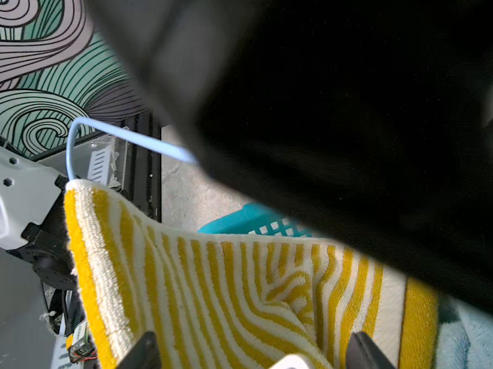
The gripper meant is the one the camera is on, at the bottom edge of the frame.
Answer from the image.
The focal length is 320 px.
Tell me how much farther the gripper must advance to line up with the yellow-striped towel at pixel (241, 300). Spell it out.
seven centimetres
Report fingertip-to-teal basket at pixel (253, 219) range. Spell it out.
eighteen centimetres
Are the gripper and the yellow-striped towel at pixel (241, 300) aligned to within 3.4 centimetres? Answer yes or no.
no
